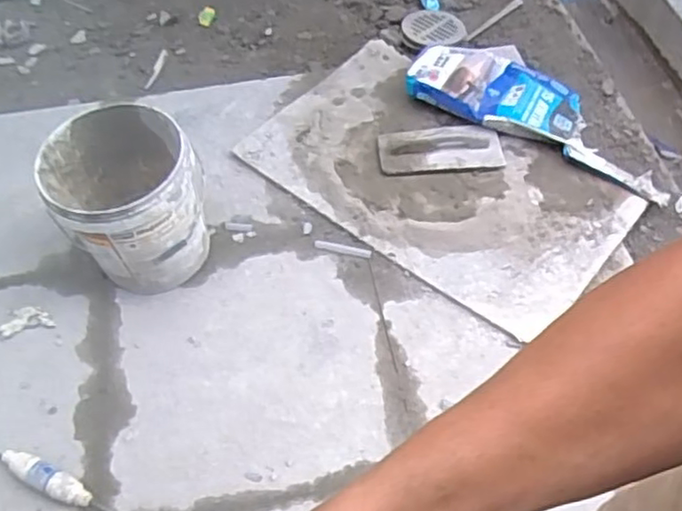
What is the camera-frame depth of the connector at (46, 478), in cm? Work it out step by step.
Opposite edges: (0, 452), (91, 503)
True span parallel to the image plane ≈ 19.3 cm
Span in the image = √((91 − 0)² + (503 − 452)²) = 104 px
Focal length ≈ 650 px
Depth = focal length × true span / span in the image = 650 × 19.3 / 104 = 120.6 cm
